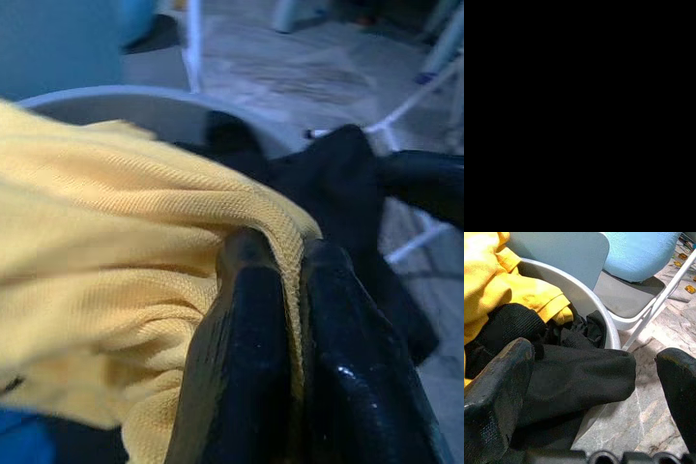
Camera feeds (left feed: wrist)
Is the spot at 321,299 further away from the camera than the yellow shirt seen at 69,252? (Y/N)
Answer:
N
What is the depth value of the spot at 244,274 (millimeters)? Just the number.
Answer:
71
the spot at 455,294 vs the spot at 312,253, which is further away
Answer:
spot at 455,294
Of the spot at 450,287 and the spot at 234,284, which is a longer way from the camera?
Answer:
spot at 450,287
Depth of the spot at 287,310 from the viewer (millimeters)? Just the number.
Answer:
73
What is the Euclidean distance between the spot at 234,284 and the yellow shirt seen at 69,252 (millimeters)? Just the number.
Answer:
50
